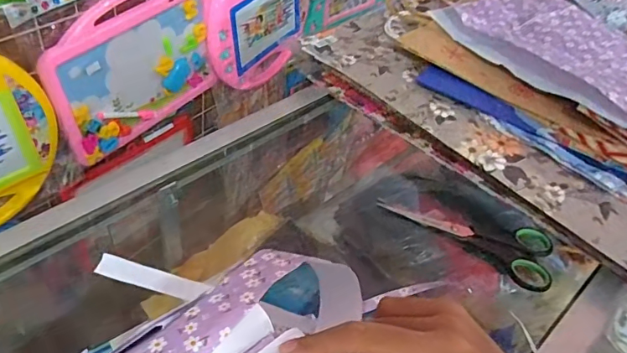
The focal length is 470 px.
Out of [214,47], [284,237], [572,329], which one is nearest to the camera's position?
[572,329]

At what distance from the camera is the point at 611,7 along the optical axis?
0.666 m

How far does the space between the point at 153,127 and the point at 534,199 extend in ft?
1.964

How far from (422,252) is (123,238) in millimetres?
555

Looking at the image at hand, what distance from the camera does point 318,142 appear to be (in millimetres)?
1380

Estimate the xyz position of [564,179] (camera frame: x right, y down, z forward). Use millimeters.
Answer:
(242, 2, 489)

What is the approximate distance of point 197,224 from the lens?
1.025 metres

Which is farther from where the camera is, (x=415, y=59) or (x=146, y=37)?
(x=146, y=37)

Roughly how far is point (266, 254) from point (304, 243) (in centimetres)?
33.0

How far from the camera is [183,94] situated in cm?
80.6

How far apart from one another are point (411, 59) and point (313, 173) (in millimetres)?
880

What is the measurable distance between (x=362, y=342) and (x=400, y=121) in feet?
1.203

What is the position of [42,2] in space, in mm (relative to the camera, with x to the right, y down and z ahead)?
(-327, -211, 528)

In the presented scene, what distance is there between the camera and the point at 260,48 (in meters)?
0.886

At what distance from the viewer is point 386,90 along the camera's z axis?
1.801 feet

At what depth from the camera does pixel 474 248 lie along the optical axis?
465 millimetres

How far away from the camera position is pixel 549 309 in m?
0.523

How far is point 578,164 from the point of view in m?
0.497

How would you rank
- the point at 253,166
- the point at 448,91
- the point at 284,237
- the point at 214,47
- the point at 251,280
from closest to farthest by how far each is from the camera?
1. the point at 251,280
2. the point at 448,91
3. the point at 284,237
4. the point at 214,47
5. the point at 253,166

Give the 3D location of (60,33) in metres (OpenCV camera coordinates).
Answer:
(-0.327, -0.184, 0.570)

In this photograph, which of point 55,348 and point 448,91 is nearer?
point 448,91

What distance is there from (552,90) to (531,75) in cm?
3.1

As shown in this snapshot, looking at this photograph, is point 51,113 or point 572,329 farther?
point 51,113
